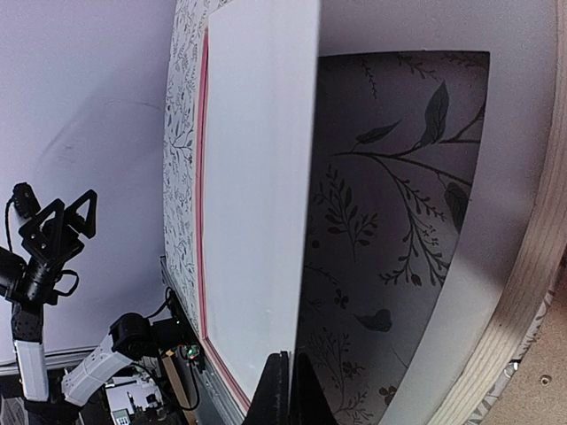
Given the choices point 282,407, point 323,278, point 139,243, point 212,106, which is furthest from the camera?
point 139,243

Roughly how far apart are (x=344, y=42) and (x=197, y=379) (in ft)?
2.220

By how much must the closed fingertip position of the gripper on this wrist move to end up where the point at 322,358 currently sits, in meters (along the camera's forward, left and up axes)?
(0.106, -0.025, -0.053)

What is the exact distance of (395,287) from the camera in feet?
0.463

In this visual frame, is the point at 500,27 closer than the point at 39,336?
Yes

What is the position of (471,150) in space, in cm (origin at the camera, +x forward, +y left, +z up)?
(10.2, -7.3, 2.4)

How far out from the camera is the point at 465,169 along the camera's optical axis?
105 mm

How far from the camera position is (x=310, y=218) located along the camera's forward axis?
19.3 cm

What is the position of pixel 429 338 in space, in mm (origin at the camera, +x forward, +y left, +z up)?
(125, -69, -61)

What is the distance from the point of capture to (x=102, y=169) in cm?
55.4

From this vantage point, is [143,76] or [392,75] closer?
[392,75]

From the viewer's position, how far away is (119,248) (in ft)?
2.107

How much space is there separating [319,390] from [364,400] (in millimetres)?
130

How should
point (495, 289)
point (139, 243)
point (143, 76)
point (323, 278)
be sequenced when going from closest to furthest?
point (495, 289)
point (323, 278)
point (143, 76)
point (139, 243)

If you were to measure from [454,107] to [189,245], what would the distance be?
0.426 metres

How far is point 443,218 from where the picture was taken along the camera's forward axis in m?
0.116

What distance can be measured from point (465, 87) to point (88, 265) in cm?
76.6

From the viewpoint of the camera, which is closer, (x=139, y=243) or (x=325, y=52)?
(x=325, y=52)

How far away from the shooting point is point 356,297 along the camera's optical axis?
0.543 feet

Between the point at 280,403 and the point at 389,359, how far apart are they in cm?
10.7

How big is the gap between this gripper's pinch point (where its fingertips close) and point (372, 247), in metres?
0.081

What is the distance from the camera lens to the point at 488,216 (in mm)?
98

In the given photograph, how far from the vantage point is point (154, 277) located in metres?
0.728

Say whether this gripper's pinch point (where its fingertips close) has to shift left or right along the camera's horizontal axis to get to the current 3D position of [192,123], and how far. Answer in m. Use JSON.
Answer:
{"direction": "left", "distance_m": 0.126}

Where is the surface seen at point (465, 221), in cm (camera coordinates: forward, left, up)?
(10.7, -7.2, -0.4)

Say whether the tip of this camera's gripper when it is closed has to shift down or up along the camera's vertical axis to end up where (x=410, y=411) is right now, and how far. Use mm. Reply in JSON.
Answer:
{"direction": "down", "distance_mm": 59}

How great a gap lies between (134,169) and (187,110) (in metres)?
0.274
